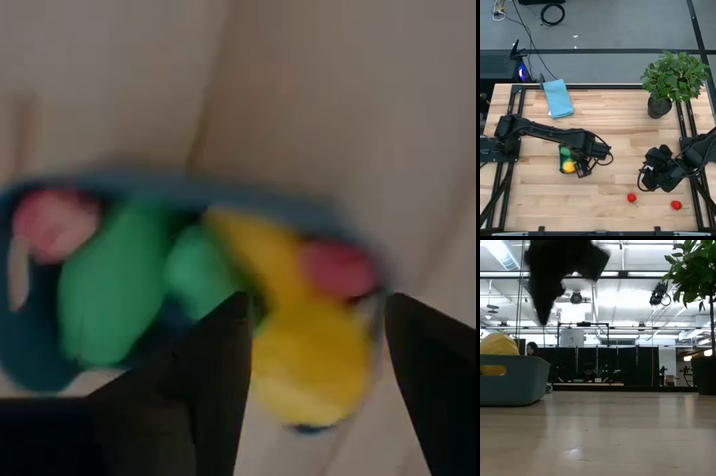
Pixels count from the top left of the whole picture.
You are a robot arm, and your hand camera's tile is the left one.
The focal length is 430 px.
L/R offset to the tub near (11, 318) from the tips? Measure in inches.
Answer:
left by 4.7
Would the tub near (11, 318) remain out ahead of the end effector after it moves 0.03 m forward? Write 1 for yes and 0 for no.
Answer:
1
